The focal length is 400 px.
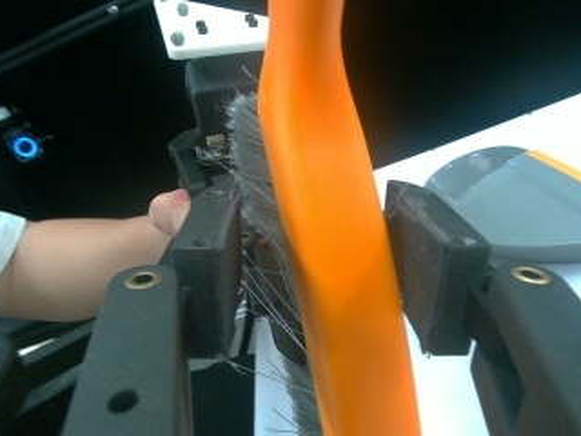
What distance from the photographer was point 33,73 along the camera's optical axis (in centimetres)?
101.1

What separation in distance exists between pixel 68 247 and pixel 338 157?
367 millimetres

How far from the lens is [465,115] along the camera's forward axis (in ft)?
3.775

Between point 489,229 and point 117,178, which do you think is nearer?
point 489,229

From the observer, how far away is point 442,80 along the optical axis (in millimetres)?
1092

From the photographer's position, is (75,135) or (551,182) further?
(75,135)

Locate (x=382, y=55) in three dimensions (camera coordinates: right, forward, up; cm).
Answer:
(24.0, 103.5, 42.6)

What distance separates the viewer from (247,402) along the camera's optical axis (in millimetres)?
290

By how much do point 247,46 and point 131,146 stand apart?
1.070 m

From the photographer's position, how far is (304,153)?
8.1 cm

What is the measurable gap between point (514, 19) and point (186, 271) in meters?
1.271

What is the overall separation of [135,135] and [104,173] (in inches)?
6.17

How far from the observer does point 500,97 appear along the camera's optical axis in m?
1.145

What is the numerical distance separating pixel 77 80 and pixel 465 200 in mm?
1045

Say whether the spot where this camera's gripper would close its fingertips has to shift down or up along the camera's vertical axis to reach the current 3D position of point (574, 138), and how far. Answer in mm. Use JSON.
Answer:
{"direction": "up", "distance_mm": 89}

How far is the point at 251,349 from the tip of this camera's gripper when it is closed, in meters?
0.254

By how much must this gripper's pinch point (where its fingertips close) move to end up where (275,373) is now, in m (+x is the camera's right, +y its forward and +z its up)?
(-0.019, 0.190, -0.113)

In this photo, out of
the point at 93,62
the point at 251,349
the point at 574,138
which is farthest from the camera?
the point at 93,62

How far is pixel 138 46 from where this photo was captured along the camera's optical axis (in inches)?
40.13

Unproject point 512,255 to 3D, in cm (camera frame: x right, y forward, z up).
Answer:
(16.3, 29.1, -2.7)

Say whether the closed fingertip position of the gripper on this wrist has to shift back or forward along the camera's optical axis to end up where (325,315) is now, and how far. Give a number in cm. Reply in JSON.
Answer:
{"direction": "back", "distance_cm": 2.5}

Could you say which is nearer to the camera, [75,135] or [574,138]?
[574,138]

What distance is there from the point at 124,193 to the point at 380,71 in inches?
32.75

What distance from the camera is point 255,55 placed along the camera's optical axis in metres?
0.187

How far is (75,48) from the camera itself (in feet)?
3.276

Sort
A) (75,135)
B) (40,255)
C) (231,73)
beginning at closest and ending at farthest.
(231,73) → (40,255) → (75,135)

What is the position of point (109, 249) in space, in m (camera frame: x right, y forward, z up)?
(-0.167, 0.362, -0.029)
